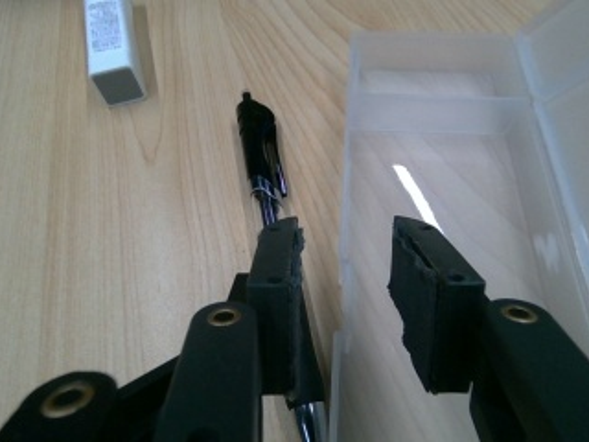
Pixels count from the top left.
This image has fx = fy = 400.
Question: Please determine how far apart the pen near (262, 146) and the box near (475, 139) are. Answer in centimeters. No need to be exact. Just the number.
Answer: 9

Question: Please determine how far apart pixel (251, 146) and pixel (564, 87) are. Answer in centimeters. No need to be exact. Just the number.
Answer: 13

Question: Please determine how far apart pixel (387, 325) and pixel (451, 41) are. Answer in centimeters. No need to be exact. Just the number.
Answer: 15

